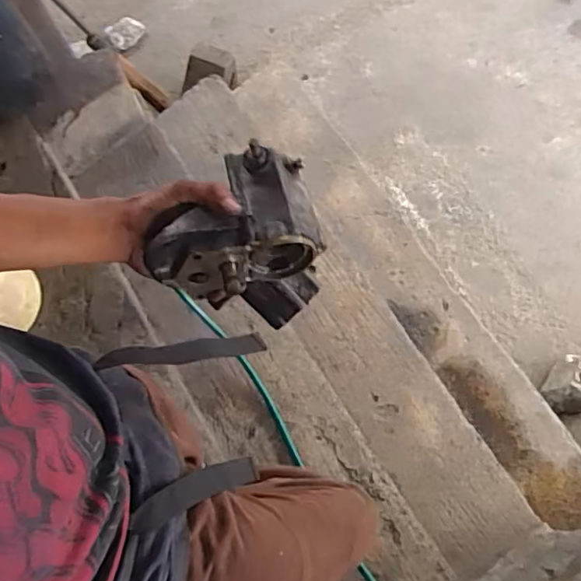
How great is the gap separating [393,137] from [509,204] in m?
0.651

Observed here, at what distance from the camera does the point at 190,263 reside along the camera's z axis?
49.8 centimetres

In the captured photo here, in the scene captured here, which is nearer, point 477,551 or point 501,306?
point 477,551

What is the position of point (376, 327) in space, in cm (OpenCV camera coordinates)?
(31.1, 13.3, 197.1)

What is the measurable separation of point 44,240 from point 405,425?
5.236 feet

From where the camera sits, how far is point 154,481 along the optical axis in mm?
522

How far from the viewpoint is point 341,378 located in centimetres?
193.7

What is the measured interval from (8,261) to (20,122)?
1.409 m

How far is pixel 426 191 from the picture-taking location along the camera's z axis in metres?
2.691

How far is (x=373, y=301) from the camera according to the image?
201.2cm

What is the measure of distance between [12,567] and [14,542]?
0.042 ft

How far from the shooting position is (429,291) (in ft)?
7.459

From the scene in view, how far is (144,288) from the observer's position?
1.825 m

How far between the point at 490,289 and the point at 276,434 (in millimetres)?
1346

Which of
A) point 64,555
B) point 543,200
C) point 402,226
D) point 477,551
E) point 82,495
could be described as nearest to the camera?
point 64,555

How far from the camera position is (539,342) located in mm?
2425

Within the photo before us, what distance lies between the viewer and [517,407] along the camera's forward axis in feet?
6.970

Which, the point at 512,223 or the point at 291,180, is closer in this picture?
the point at 291,180

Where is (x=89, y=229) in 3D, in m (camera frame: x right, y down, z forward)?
(-0.179, -0.054, 0.495)

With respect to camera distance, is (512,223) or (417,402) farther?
(512,223)

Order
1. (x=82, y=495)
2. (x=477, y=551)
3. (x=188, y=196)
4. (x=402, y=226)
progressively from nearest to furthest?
1. (x=82, y=495)
2. (x=188, y=196)
3. (x=477, y=551)
4. (x=402, y=226)

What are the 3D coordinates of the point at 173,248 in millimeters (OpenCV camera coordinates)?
(-104, -38, 494)

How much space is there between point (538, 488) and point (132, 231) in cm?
202.5
